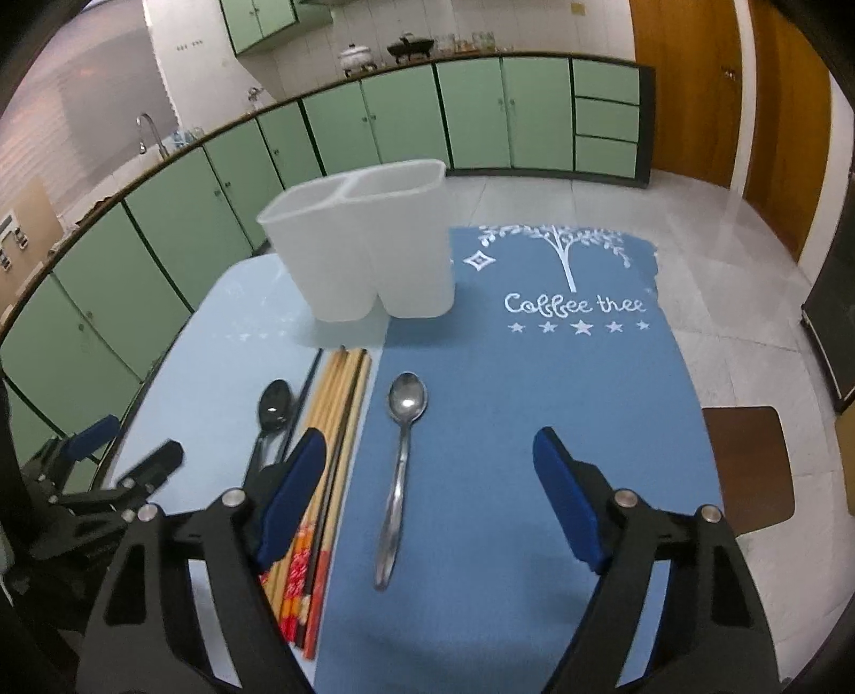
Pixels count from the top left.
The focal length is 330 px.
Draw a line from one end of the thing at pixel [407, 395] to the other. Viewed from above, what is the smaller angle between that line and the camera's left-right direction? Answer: About 81°
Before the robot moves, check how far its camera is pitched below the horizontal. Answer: About 48°
